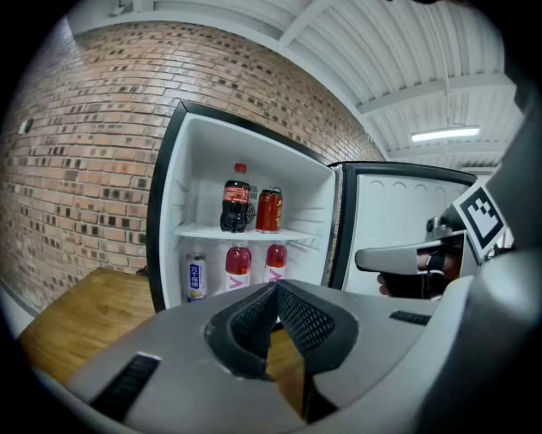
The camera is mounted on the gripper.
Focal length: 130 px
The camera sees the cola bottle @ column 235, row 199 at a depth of 264 mm.
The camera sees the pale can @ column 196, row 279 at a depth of 249 mm.
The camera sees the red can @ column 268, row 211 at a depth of 325 mm.
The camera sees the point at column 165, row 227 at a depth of 154 mm.
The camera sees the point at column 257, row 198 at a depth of 446 mm.
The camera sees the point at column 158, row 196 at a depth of 145 mm.
